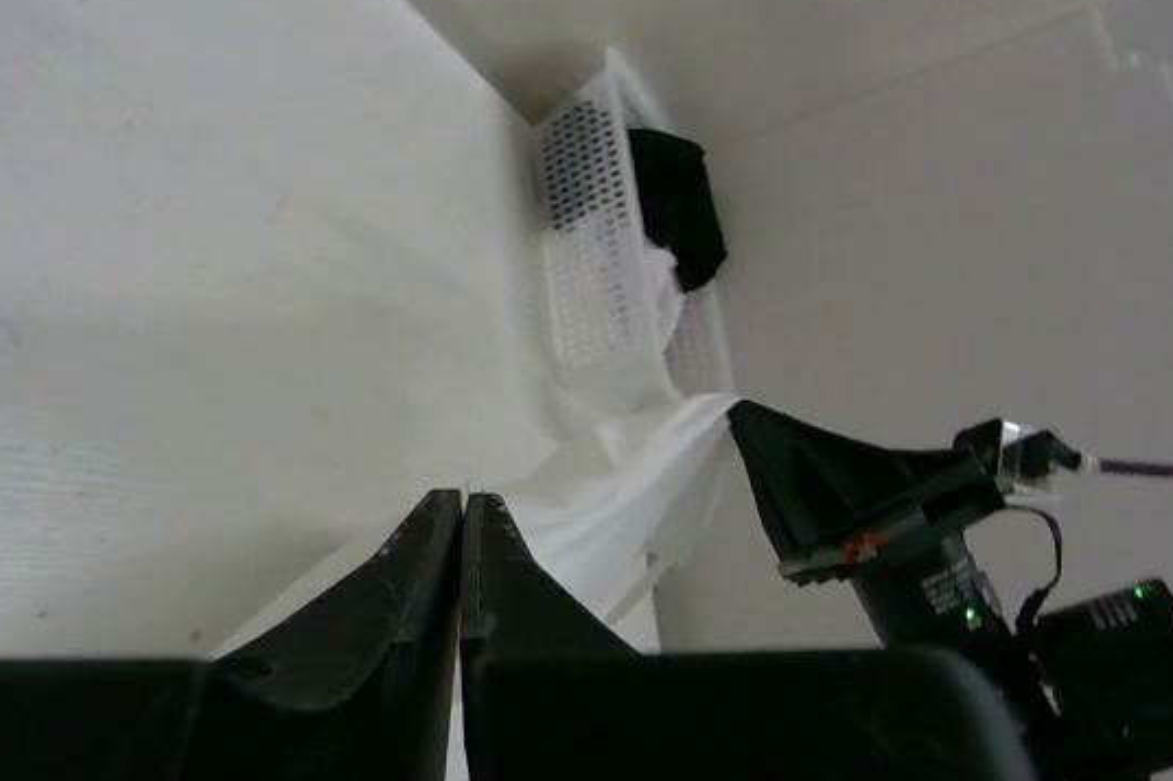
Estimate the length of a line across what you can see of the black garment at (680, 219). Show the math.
Real span ≈ 16.8 cm
Endpoints: (660, 132), (696, 287)
Span in the image = √((696 - 660)² + (287 - 132)²) = 159 px
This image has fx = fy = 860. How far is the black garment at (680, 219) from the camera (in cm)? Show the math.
Distance from the camera = focal length · real span / span in the image = 860 · 16.8 / 159 = 90.9 cm
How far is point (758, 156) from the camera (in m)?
0.941
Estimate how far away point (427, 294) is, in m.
0.604
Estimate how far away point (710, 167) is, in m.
0.968
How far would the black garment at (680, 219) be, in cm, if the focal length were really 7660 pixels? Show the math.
Distance from the camera = focal length · real span / span in the image = 7660 · 16.8 / 159 = 809.4 cm
